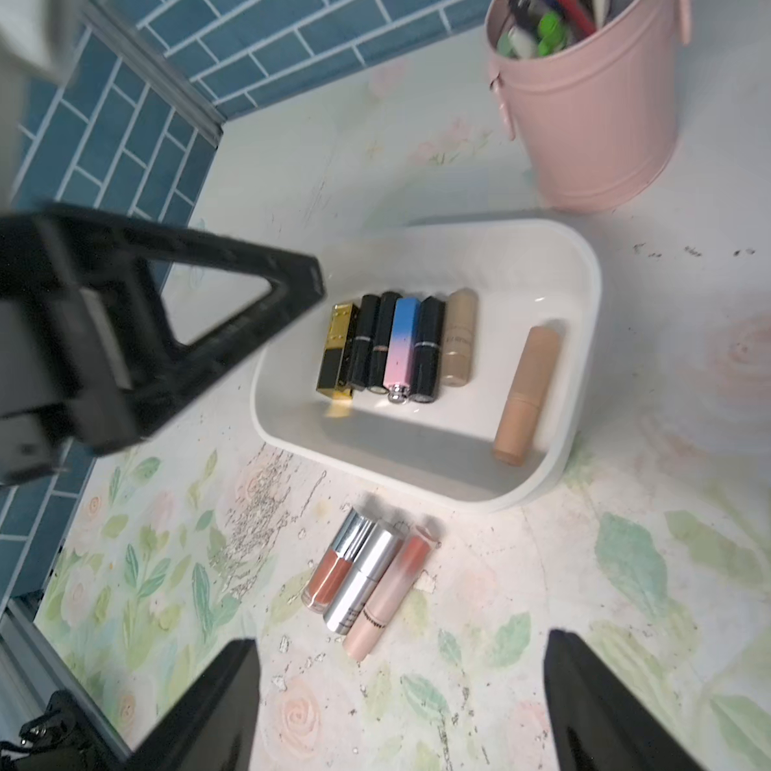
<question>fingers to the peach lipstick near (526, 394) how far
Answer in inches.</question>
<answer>8.4</answer>
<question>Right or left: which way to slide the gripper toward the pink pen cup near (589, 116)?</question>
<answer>right</answer>
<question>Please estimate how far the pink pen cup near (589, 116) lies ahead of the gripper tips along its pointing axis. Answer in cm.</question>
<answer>22.9</answer>
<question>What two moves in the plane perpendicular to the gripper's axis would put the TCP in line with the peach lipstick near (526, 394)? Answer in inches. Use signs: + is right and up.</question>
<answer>[3.4, -1.3]</answer>
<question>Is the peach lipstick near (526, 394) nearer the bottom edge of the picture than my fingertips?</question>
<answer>no</answer>
